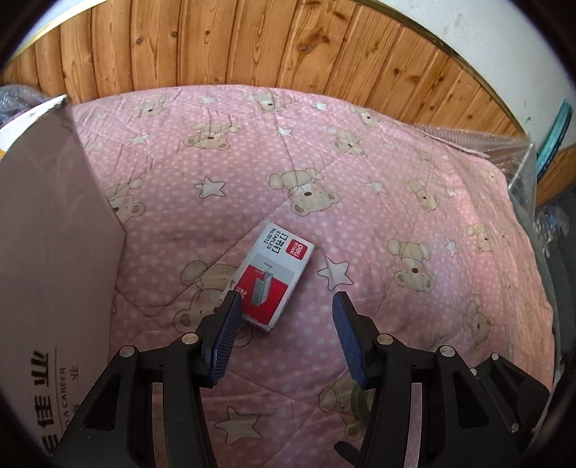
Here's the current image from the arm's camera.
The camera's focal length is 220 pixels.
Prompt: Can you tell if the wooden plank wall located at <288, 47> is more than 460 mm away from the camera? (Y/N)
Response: N

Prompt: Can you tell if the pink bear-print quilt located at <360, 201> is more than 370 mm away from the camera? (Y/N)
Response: N

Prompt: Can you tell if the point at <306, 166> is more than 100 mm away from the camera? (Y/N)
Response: Y

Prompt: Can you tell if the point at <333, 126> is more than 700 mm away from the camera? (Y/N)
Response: N

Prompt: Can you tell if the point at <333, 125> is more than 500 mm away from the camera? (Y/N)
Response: N

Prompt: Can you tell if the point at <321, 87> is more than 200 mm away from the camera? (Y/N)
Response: Y

